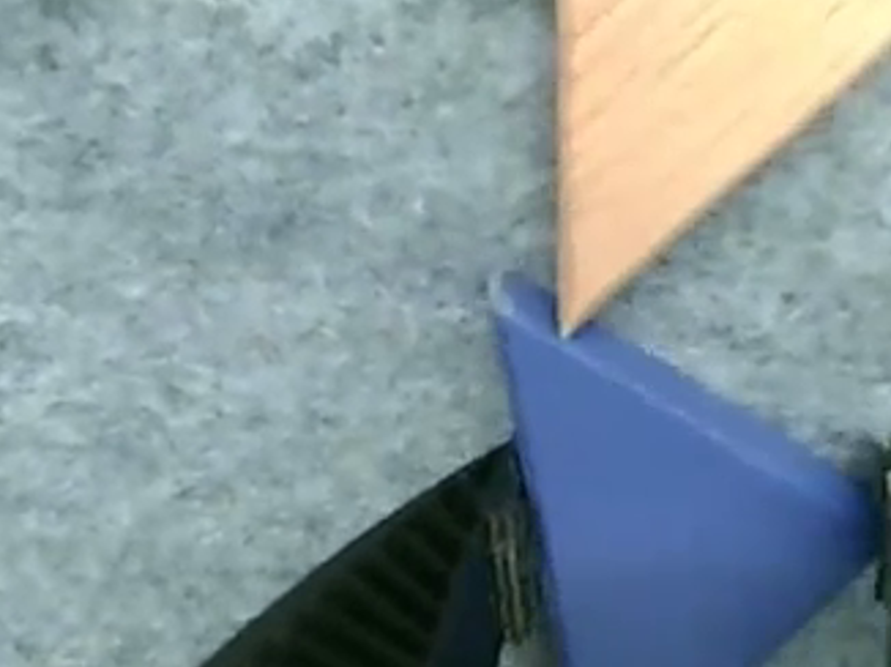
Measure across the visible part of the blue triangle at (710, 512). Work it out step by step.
Real size: about 3.0 cm
Endpoints: (543, 544), (855, 486)
Size in pixels = sqrt((855 - 543)^2 + (544 - 486)^2) = 317 px
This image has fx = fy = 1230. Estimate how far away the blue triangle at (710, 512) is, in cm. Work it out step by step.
Distance = focal length * real size / size in pixels = 1230 * 3.0 / 317 = 11.6 cm
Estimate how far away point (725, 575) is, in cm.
11.6
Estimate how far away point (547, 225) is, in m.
0.107
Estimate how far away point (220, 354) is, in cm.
11.4
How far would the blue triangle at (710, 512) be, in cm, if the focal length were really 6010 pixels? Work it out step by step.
Distance = focal length * real size / size in pixels = 6010 * 3.0 / 317 = 56.9 cm
